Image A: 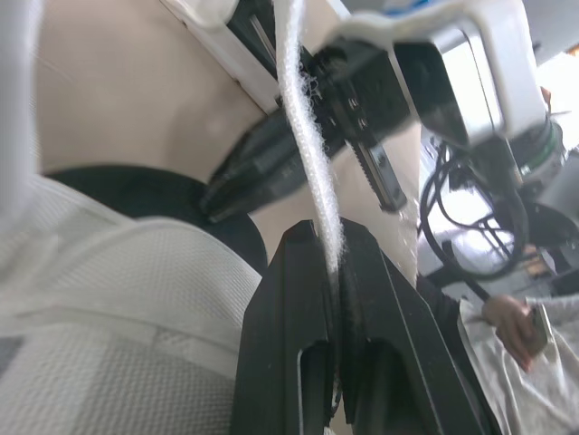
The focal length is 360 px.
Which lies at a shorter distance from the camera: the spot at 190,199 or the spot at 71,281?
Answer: Looks like the spot at 71,281.
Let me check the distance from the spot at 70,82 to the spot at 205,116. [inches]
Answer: They're about 2.8 inches apart.
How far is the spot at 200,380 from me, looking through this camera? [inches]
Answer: The depth is 2.8 inches.
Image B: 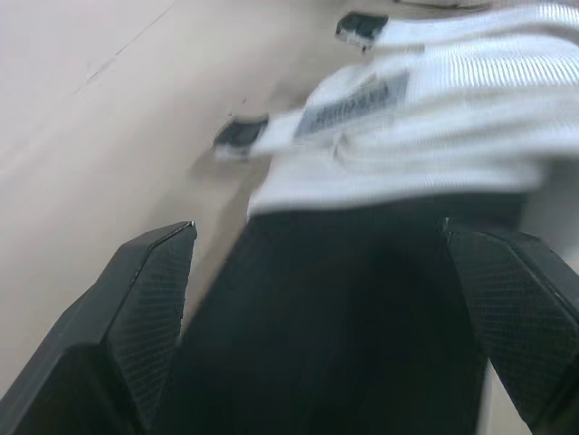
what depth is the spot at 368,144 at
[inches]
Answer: 4.5 inches from the camera.
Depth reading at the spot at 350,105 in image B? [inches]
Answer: Around 4.9 inches.
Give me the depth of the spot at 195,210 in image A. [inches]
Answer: I'd estimate 5.8 inches.
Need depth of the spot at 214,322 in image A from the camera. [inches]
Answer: It's about 3.3 inches away.
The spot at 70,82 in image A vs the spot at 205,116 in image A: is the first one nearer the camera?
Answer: Yes
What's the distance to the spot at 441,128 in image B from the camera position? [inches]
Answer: Approximately 4.2 inches.
